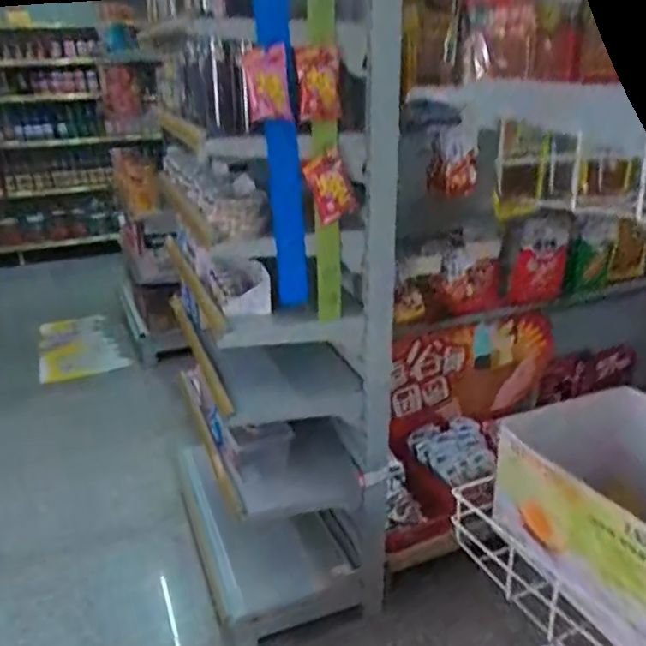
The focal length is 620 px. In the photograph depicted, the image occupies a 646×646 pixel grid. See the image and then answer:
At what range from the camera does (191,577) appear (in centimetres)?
194.1

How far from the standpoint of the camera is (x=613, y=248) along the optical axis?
1943mm

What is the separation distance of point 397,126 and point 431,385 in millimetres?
1023

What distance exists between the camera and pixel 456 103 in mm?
1346

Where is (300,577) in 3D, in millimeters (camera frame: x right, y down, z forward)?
(-61, 689, 1679)

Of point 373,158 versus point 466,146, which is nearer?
point 373,158

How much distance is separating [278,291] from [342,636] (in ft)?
3.188

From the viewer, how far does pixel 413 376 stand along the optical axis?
1.978 metres

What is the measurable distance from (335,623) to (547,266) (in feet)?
3.873

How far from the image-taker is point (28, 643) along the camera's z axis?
74.36 inches

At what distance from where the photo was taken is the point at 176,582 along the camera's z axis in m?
1.948

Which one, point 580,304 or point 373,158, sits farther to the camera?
point 580,304

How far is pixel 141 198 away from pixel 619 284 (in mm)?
1796

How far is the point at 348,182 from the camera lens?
3.970 ft

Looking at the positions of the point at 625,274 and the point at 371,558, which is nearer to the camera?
the point at 371,558

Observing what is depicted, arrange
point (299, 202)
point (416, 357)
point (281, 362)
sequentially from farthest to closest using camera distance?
point (416, 357), point (281, 362), point (299, 202)

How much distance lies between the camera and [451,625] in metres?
1.617

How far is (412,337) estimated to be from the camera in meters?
1.855

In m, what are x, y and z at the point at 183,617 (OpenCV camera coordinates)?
(-0.407, 0.860, 1.814)

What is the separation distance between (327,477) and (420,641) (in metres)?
0.514

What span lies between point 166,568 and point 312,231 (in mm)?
1333

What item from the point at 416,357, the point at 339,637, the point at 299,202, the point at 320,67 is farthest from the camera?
the point at 416,357

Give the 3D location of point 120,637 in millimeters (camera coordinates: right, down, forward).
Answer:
(-595, 922, 1822)
